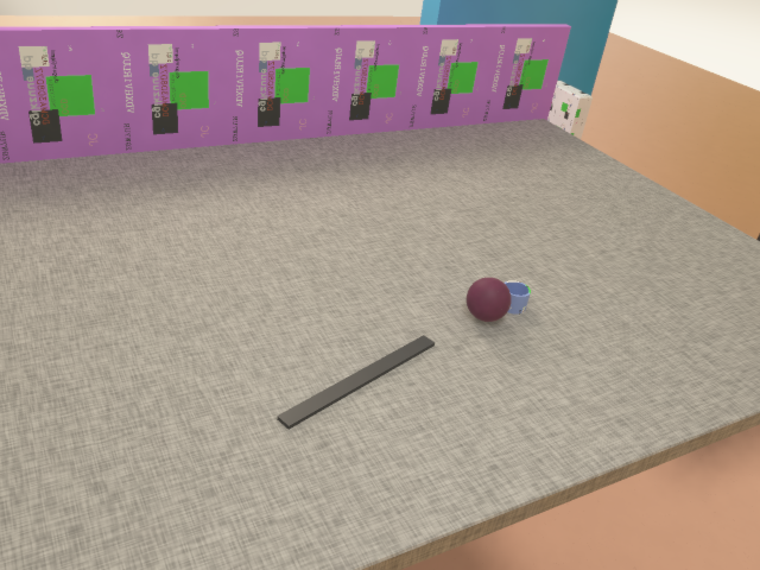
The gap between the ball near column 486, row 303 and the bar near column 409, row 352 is 80 mm.
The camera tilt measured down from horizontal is 33°.
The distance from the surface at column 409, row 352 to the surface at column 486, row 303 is 132 mm.
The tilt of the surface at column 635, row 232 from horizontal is 0°.
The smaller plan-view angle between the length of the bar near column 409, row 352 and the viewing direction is 40°.
